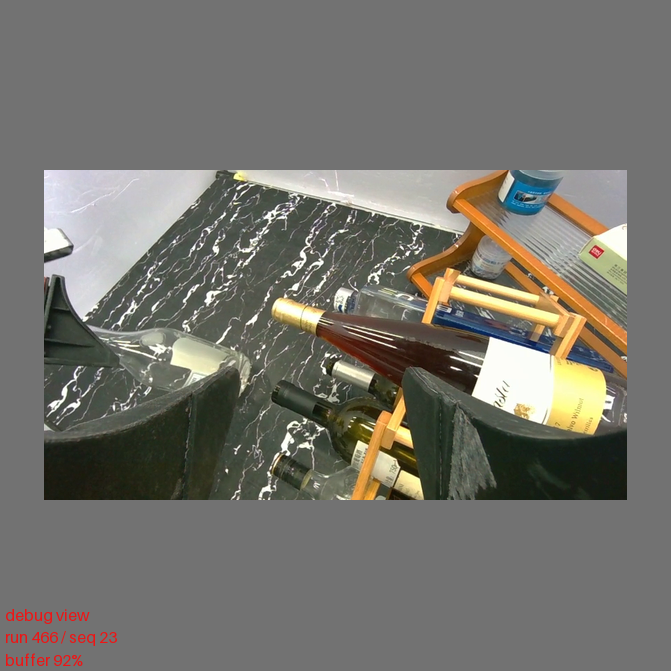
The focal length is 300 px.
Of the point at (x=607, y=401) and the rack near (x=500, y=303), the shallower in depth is the point at (x=607, y=401).
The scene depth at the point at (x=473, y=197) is 432 millimeters.
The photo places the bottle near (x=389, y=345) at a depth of 275 millimeters.
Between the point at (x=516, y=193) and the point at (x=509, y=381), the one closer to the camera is the point at (x=509, y=381).
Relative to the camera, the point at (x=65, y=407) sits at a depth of 576 millimeters.
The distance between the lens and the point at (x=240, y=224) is 745 millimeters.
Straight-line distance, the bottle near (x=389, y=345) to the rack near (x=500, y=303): 113 millimeters.
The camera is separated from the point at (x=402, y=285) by 588 millimeters.
